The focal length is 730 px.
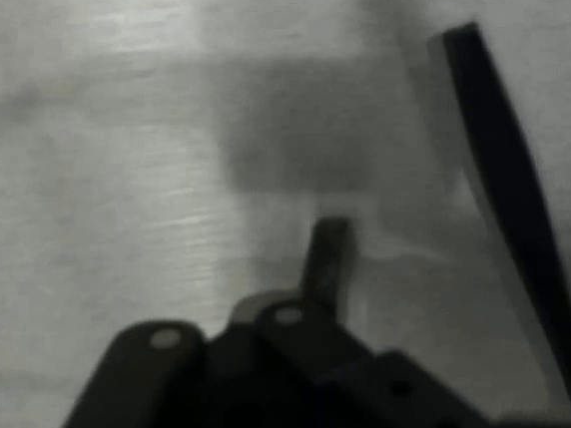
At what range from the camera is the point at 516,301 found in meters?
0.174

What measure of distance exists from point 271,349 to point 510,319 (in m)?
0.085

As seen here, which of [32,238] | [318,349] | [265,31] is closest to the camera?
[318,349]

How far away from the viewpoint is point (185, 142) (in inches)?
6.21

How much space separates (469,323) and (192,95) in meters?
0.086

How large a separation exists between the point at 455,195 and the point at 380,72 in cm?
3.4

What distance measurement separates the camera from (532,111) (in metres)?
0.151

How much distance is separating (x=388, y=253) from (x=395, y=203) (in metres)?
0.013

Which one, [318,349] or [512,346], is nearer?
[318,349]

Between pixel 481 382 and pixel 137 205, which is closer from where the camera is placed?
pixel 137 205

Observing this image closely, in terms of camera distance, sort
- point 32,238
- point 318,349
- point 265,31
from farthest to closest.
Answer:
point 32,238
point 265,31
point 318,349

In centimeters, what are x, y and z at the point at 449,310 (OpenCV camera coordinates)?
(4.0, 2.3, 17.6)

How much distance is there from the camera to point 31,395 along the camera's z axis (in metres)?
0.191

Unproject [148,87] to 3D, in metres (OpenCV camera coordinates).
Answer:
(-0.027, -0.026, 0.152)

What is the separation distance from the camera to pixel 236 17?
0.475ft

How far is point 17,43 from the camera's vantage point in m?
0.149

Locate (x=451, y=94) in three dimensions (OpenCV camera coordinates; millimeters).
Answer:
(35, -25, 150)

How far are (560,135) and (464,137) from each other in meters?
0.021

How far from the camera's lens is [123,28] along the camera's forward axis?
147 mm

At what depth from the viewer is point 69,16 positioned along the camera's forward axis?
14.6cm

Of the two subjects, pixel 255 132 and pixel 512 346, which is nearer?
pixel 255 132

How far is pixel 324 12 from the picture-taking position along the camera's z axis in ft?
0.470

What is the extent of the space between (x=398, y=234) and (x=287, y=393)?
0.061 metres
